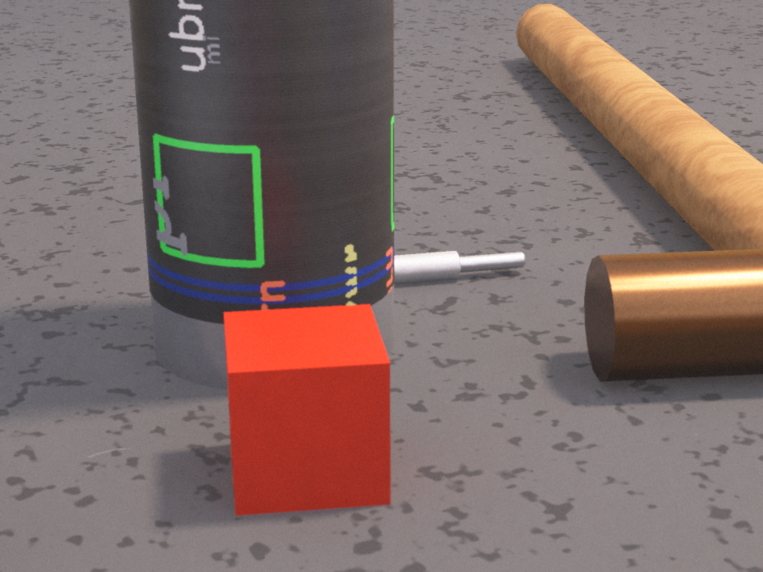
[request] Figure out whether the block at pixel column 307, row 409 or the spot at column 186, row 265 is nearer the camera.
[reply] The block at pixel column 307, row 409
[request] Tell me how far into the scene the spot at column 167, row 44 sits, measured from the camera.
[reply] About 26.9 cm
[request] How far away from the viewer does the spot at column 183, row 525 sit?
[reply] About 23.9 cm
